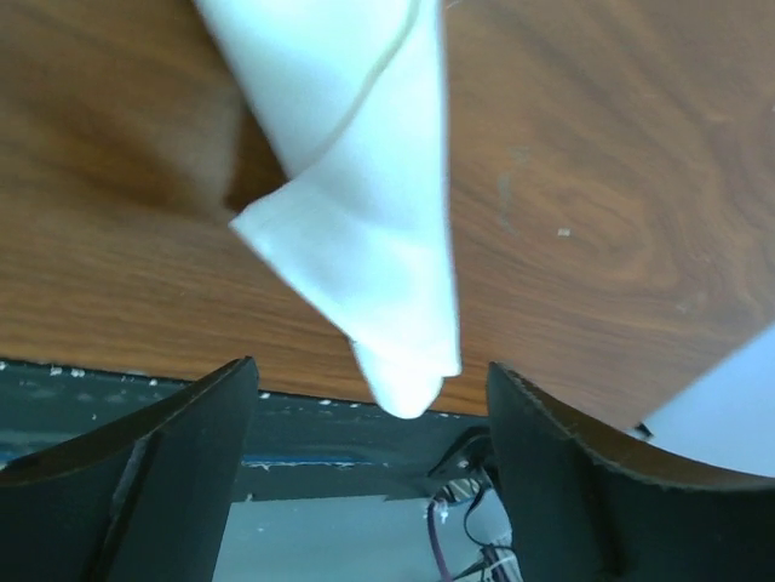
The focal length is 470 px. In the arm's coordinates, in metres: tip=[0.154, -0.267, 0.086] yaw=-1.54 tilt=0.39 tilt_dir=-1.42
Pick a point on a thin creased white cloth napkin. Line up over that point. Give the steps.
Thin creased white cloth napkin: at (343, 81)
Where the gripper would land: (327, 279)
Gap right in the picture ≈ 0.010 m
Gap up in the picture ≈ 0.073 m
Picture right, in the arm's axes = (cos(yaw), sin(yaw)) = (cos(-1.54), sin(-1.54)) = (0.031, -1.000)
Picture up, in the arm's axes = (-sin(yaw), cos(yaw)) = (1.000, 0.031)
Move = gap right × picture right + gap up × picture up = 0.010 × (0.031, -1.000) + 0.073 × (1.000, 0.031) = (0.073, -0.008) m
Goal = tip + move = (0.154, -0.267) + (0.073, -0.008) = (0.227, -0.275) m
Distance to move = √(0.073² + (-0.008)²) = 0.073 m
Lined up before moving (within 0.02 m)? 0.073 ≥ 0.02, so no
